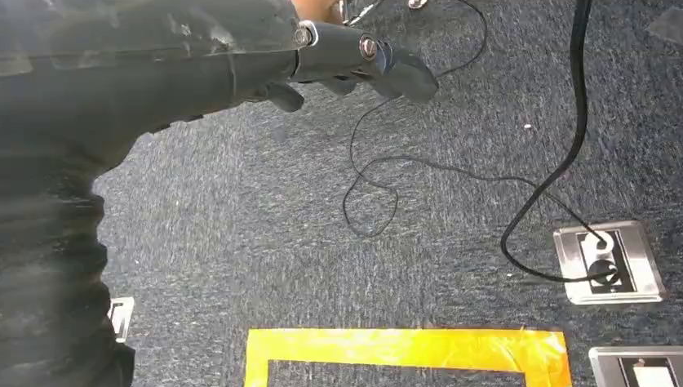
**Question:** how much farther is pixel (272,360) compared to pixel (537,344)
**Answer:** 0.209 m more distance.

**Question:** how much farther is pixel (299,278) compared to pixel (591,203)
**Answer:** 0.214 m more distance.

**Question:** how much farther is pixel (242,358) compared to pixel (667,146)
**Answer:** 0.243 m more distance.

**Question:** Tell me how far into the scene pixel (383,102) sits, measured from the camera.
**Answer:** Approximately 0.785 m.

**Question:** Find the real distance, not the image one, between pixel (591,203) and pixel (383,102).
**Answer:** The distance is about 0.448 m.

